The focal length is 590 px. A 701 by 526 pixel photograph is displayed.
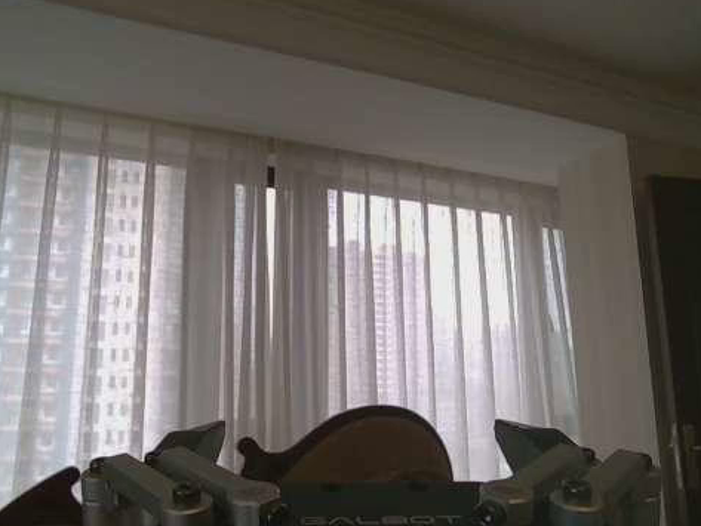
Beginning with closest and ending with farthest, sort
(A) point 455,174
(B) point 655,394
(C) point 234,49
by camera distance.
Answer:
(C) point 234,49, (B) point 655,394, (A) point 455,174

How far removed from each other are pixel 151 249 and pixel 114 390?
61.4 centimetres

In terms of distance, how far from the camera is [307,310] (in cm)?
278.0

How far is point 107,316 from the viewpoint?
93.20 inches

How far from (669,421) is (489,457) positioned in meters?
0.950

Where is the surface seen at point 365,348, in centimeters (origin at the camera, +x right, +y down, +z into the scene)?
(7.2, 42.2, 285.4)

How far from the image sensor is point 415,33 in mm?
2167

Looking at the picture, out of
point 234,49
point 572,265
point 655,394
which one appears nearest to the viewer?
point 234,49

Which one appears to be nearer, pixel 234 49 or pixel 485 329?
pixel 234 49

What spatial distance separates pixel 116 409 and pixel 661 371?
7.146ft

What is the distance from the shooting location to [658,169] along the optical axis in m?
2.633

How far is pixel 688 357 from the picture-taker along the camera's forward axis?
2269mm

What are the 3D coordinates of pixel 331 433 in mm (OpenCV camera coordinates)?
(-68, 605, 2042)

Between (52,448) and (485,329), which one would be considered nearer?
(52,448)

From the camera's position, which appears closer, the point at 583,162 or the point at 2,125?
the point at 2,125

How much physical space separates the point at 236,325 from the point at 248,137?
911mm

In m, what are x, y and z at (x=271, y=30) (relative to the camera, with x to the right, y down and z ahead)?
(-0.259, -0.765, 1.958)

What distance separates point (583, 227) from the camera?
9.068 feet

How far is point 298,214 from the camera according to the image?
2.880m

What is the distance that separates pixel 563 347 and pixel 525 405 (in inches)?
17.43

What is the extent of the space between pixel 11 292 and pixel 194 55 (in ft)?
3.852

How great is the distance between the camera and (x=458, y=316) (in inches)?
122.46

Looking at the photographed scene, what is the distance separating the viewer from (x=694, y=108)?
276.8 centimetres
